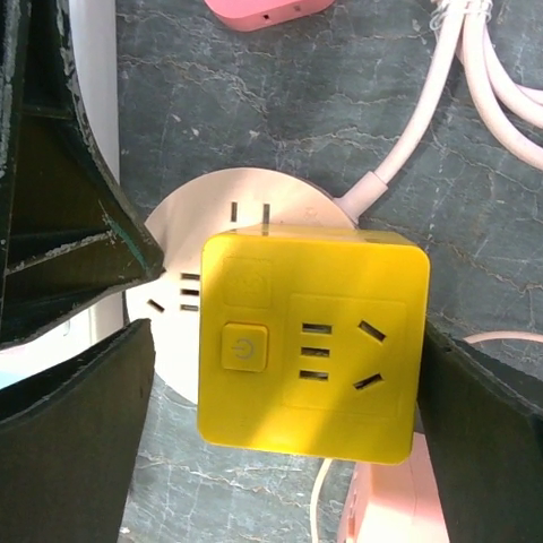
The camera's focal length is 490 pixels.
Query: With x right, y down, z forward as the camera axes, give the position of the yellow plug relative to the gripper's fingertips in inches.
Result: [0.3, -0.5, -1.0]
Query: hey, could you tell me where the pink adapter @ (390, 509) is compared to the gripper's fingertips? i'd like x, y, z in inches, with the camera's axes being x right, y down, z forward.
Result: [1.4, 2.5, 0.6]
